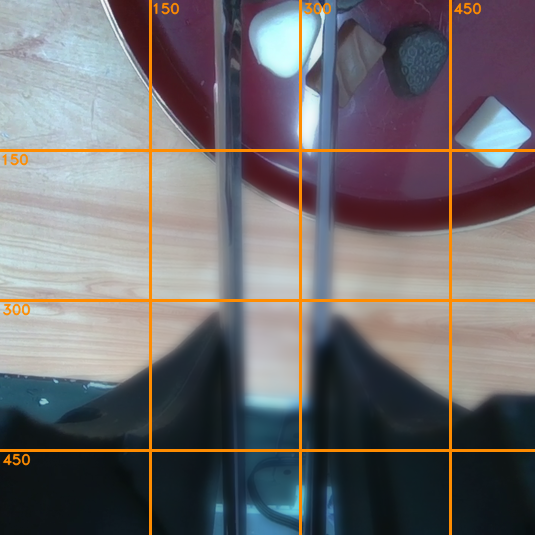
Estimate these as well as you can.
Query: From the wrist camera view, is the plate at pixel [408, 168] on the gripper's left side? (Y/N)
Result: N.
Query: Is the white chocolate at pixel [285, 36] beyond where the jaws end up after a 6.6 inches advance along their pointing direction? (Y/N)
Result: N.
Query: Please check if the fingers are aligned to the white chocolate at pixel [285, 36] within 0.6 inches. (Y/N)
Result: N.
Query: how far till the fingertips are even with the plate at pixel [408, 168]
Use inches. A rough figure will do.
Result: 5 inches.
